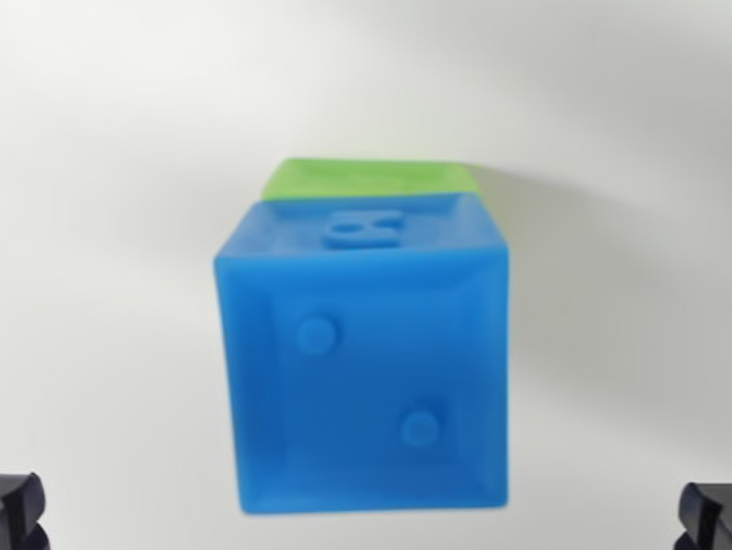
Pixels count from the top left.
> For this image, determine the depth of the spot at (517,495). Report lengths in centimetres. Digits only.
27.2
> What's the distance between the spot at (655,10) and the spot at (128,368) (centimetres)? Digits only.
19.6
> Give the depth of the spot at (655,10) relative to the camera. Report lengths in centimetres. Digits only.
23.0
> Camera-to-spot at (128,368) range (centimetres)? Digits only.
26.3
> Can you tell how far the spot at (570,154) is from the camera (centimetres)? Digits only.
24.1
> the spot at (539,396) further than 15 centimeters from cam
Yes
